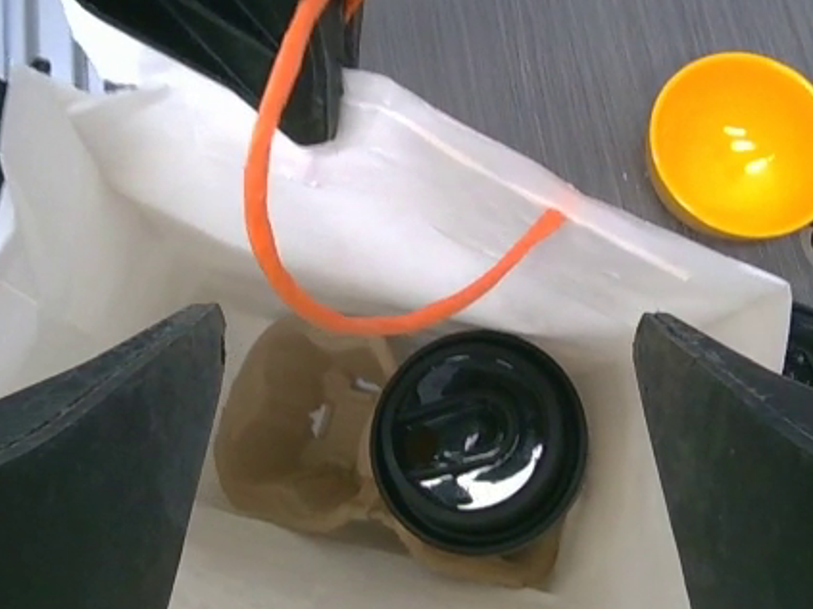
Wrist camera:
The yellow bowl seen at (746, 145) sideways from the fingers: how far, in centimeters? right by 18.9 cm
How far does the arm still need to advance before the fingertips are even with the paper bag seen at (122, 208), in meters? around 0.087 m
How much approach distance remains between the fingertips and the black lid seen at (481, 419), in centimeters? around 5.2 cm
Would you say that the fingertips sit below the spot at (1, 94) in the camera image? yep
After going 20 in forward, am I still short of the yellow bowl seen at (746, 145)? nope
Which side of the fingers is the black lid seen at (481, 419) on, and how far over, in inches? right by 0.7 in
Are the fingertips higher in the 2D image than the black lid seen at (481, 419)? yep
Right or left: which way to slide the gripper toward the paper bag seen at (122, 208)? left
